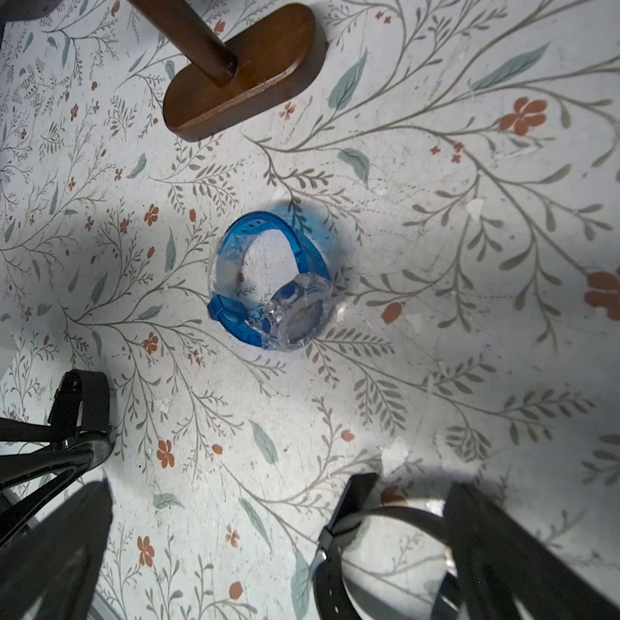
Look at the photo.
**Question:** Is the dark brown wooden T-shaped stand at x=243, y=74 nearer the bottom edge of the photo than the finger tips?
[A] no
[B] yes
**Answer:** [A] no

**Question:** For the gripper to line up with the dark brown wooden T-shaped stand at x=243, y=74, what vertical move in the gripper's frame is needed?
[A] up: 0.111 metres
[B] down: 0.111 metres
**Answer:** [A] up: 0.111 metres

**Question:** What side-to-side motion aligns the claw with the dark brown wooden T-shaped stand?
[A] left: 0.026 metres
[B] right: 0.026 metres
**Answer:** [A] left: 0.026 metres

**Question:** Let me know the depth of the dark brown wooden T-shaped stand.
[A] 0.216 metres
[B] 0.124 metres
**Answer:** [A] 0.216 metres

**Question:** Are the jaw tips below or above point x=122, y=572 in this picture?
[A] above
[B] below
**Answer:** [A] above

